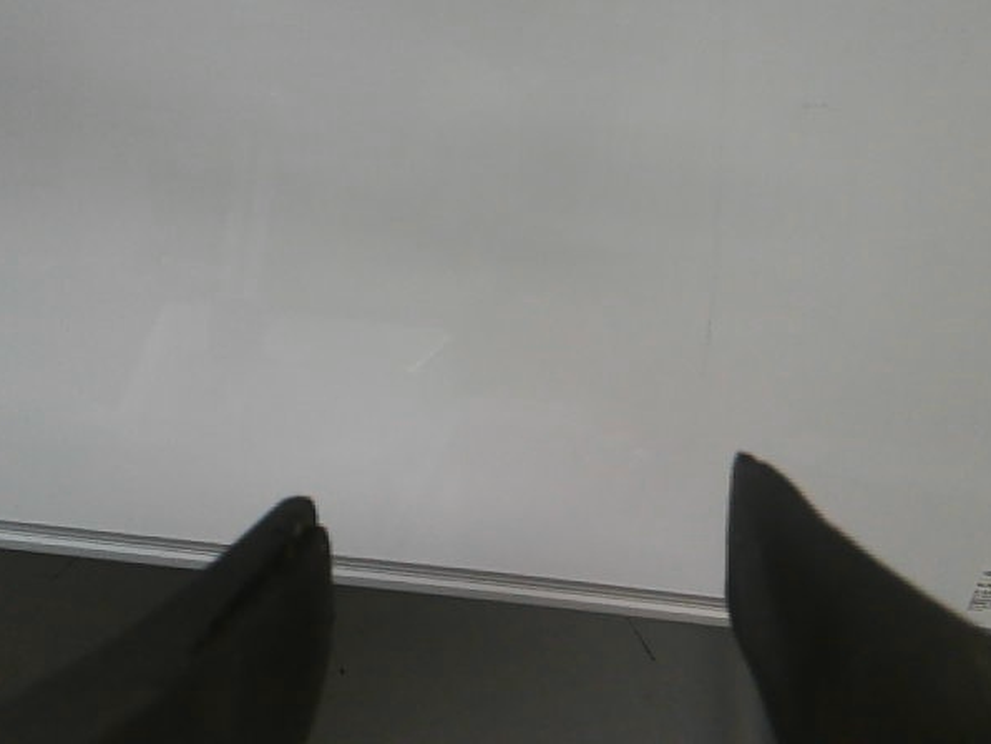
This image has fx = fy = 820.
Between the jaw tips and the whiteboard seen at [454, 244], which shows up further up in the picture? In the picture, the whiteboard seen at [454, 244] appears further up.
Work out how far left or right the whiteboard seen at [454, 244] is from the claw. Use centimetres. Probably 3.0 centimetres to the left.
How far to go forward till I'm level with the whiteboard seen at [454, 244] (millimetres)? Roughly 219 millimetres.
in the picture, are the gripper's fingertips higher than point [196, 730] Yes.
